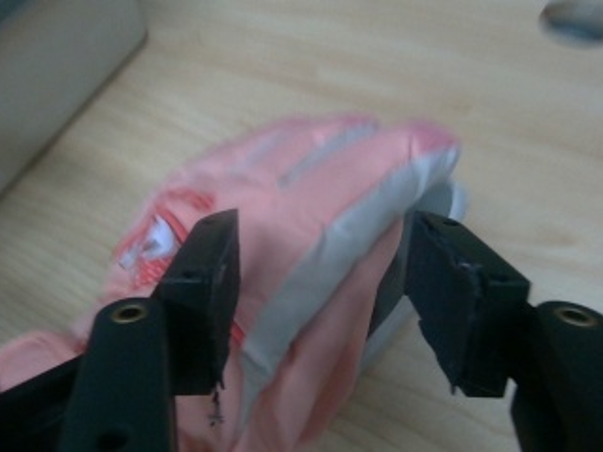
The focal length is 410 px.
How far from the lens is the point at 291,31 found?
29.3 cm

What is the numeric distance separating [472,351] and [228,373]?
0.05m

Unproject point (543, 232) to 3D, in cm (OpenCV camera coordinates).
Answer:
(11.6, 0.3, 20.1)

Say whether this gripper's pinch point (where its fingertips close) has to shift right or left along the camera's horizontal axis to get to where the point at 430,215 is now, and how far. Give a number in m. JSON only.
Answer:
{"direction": "right", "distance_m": 0.026}

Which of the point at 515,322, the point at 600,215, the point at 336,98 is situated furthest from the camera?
the point at 336,98

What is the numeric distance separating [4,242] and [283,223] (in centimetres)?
21.2

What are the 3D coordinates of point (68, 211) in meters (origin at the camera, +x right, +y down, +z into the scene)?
(-0.136, -0.008, 0.233)

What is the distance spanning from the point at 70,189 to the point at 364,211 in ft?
0.69

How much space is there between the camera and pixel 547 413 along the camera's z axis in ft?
0.21

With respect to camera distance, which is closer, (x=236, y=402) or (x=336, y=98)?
(x=236, y=402)

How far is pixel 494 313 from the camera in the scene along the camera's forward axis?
2.85 inches

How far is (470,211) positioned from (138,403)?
19.4 centimetres

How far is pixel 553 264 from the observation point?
0.19 m

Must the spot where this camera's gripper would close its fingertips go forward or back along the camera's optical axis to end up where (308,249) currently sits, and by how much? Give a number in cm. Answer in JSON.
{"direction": "back", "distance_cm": 1.9}

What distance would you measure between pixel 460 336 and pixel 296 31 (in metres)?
0.27

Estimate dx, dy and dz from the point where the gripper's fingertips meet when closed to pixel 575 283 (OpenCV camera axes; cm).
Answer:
(11.9, 1.9, 7.5)

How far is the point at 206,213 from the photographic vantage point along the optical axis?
103mm

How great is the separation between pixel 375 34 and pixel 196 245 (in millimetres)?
252

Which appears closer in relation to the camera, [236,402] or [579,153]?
[236,402]

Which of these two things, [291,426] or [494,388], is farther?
[291,426]

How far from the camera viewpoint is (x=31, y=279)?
0.21 metres

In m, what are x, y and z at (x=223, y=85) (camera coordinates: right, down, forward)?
(-0.052, -0.094, 0.272)

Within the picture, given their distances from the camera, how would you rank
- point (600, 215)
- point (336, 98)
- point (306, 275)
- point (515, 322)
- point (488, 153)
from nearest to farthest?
point (515, 322), point (306, 275), point (600, 215), point (488, 153), point (336, 98)

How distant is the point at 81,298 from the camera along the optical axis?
205mm

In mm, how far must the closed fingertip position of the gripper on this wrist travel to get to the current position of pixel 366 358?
76

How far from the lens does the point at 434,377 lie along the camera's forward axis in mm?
173

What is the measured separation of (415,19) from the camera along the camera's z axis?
28.5cm
